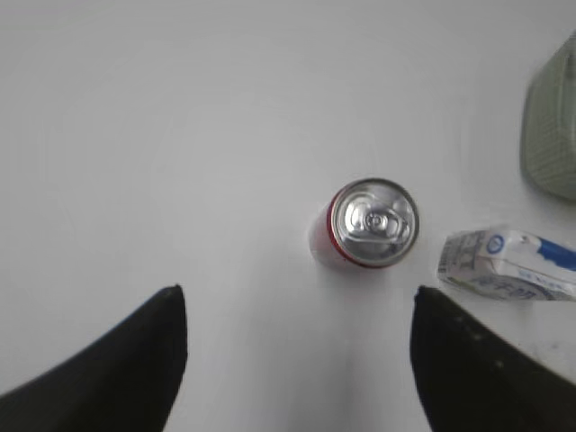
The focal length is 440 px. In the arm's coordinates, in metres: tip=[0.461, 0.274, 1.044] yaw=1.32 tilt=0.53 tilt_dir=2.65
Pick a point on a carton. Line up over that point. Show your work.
Carton: at (504, 266)
Going straight down, the gripper lands at: (251, 288)
Gap right in the picture ≈ 0.160 m
Gap up in the picture ≈ 0.019 m
Picture right, in the arm's axes = (cos(yaw), sin(yaw)) = (cos(1.32), sin(1.32)) = (0.248, 0.969)
Picture up, in the arm's axes = (-sin(yaw), cos(yaw)) = (-0.969, 0.248)
Move = gap right × picture right + gap up × picture up = 0.160 × (0.248, 0.969) + 0.019 × (-0.969, 0.248) = (0.021, 0.160) m
Target = tip + move = (0.461, 0.274) + (0.021, 0.160) = (0.482, 0.434) m
Length of the move = √(0.021² + 0.160²) = 0.161 m
Lined up before moving (within 0.02 m)? 0.161 ≥ 0.02, so no
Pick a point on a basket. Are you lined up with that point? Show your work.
Basket: at (551, 136)
Going straight down, the gripper lands at: (251, 288)
Gap right in the picture ≈ 0.249 m
Gap up in the picture ≈ 0.132 m
Picture right, in the arm's axes = (cos(yaw), sin(yaw)) = (cos(1.32), sin(1.32)) = (0.248, 0.969)
Picture up, in the arm's axes = (-sin(yaw), cos(yaw)) = (-0.969, 0.248)
Move = gap right × picture right + gap up × picture up = 0.249 × (0.248, 0.969) + 0.132 × (-0.969, 0.248) = (-0.066, 0.274) m
Target = tip + move = (0.461, 0.274) + (-0.066, 0.274) = (0.395, 0.548) m
Length of the move = √((-0.066)² + 0.274²) = 0.282 m
Lined up (within 0.02 m)? 0.282 ≥ 0.02, so no
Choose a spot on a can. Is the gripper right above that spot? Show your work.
Can: at (371, 223)
Going straight down, the gripper lands at: (251, 288)
Gap right in the picture ≈ 0.062 m
Gap up in the picture ≈ 0.043 m
Picture right, in the arm's axes = (cos(yaw), sin(yaw)) = (cos(1.32), sin(1.32)) = (0.248, 0.969)
Picture up, in the arm's axes = (-sin(yaw), cos(yaw)) = (-0.969, 0.248)
Move = gap right × picture right + gap up × picture up = 0.062 × (0.248, 0.969) + 0.043 × (-0.969, 0.248) = (-0.026, 0.071) m
Target = tip + move = (0.461, 0.274) + (-0.026, 0.071) = (0.435, 0.345) m
Length of the move = √((-0.026)² + 0.071²) = 0.076 m
Lined up (within 0.02 m)? 0.076 ≥ 0.02, so no
